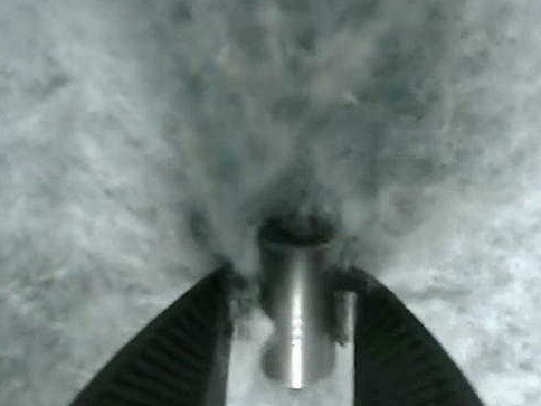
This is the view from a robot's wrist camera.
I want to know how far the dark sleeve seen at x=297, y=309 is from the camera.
11.4cm.

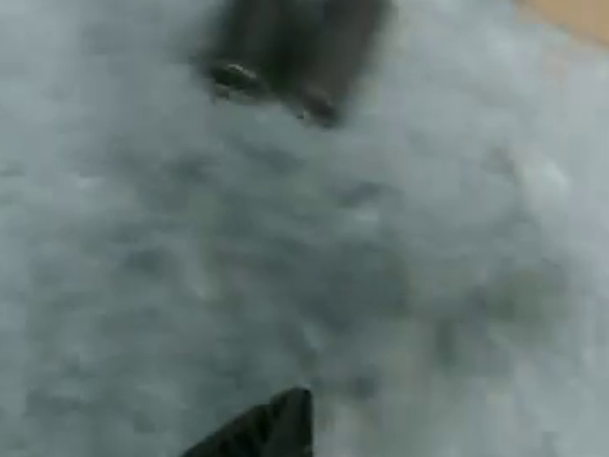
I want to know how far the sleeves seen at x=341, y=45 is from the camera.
18.5cm.

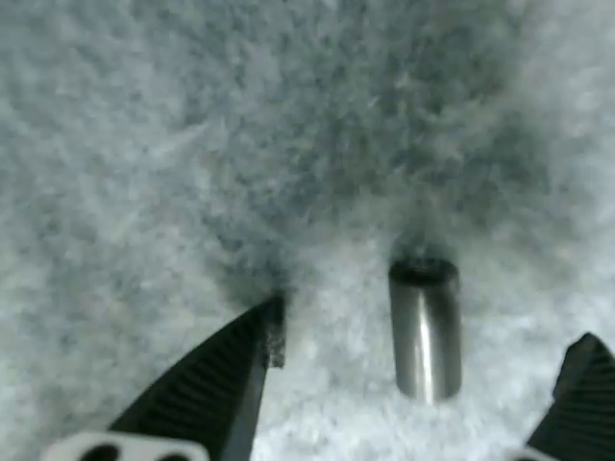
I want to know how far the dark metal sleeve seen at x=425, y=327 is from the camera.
11.4cm.

